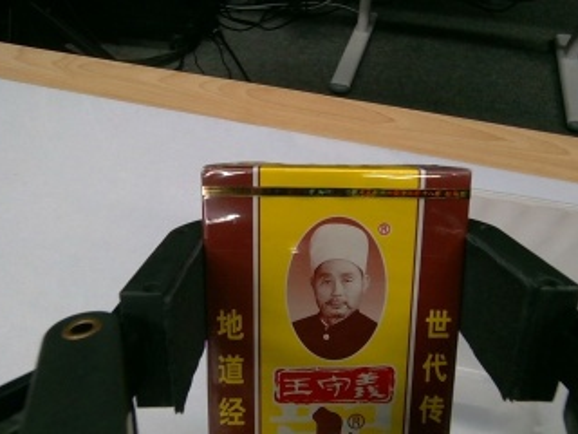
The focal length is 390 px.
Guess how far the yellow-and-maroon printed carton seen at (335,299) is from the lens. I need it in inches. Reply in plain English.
The yellow-and-maroon printed carton seen at (335,299) appears at a camera distance of 3.4 inches.
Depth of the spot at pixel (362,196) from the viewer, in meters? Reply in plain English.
From the lens, the spot at pixel (362,196) is about 0.083 meters away.
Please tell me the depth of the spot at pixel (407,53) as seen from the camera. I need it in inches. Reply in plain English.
Along the camera's viewing axis, the spot at pixel (407,53) is 59.0 inches out.
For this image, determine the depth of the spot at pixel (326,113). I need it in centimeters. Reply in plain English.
The spot at pixel (326,113) appears at a camera distance of 34.7 centimeters.
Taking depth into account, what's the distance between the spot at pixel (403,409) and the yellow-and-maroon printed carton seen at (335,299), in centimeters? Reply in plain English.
The estimated distance from the yellow-and-maroon printed carton seen at (335,299) to the spot at pixel (403,409) is 3.1 centimeters.
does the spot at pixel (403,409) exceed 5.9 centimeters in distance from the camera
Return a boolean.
true
